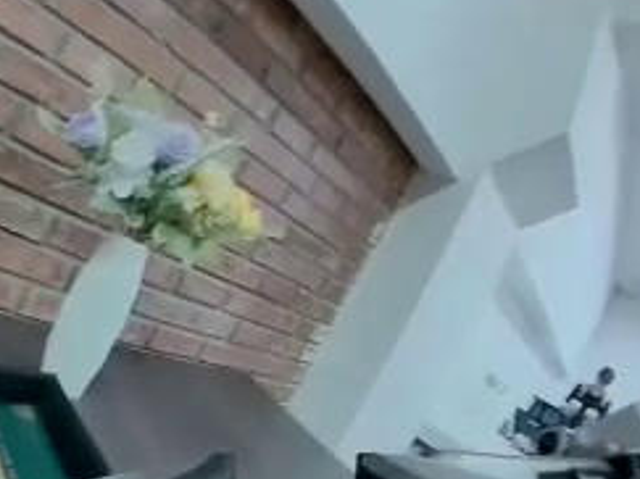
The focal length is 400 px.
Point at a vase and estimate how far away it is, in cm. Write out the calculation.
Position in the image: (96, 309)
Opposite edges: (63, 301), (123, 329)
Size in pixels = √((123 - 63)² + (329 - 301)²) = 66 px
Actual size ≈ 7.6 cm
Depth = focal length · actual size / size in pixels = 400 · 7.6 / 66 = 46.1 cm
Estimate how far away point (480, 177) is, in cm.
91.7
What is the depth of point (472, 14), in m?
0.740
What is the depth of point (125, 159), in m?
0.354
